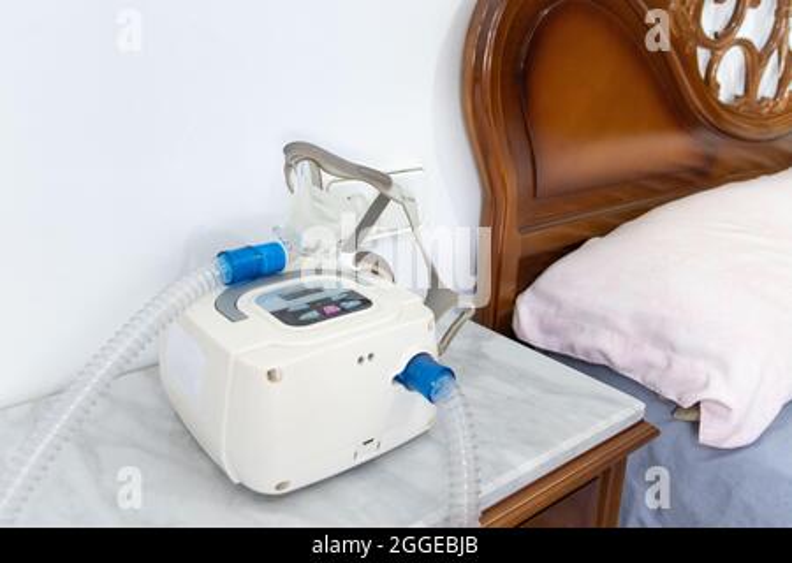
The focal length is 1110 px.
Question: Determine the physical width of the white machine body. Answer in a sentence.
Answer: It's about 7.8 in across.

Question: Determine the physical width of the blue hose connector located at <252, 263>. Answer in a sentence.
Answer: It's about 1.0 in across.

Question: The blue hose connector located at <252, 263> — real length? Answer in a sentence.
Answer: It's 2.1 in long.

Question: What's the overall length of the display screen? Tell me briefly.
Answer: 3.3 in end to end.

